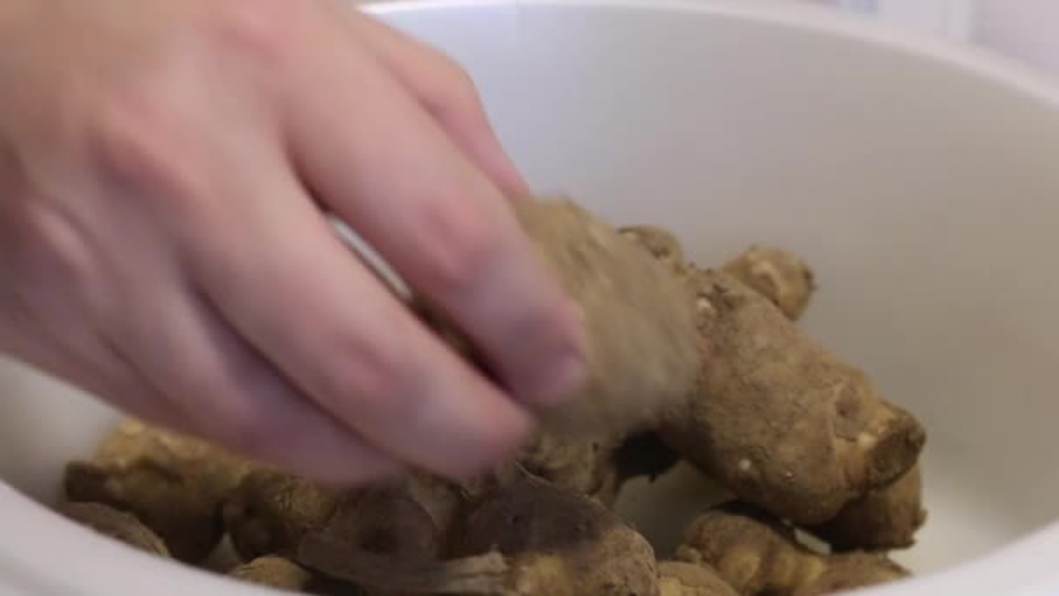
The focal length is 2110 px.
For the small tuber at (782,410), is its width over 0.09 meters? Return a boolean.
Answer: False
